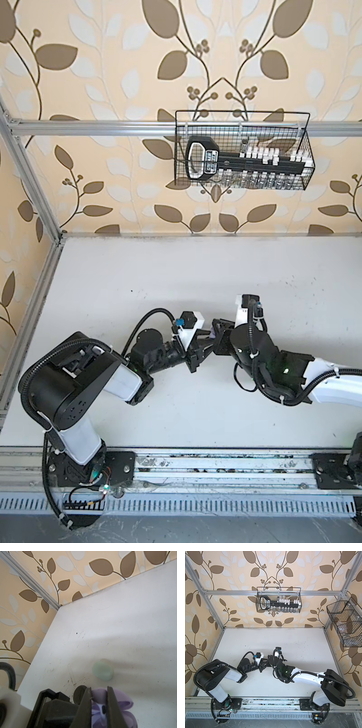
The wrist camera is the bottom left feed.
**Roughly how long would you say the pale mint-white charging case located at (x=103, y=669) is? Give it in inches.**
I make the pale mint-white charging case located at (x=103, y=669) about 2.4 inches.

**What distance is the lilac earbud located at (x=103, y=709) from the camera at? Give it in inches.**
Maybe 3.5 inches.

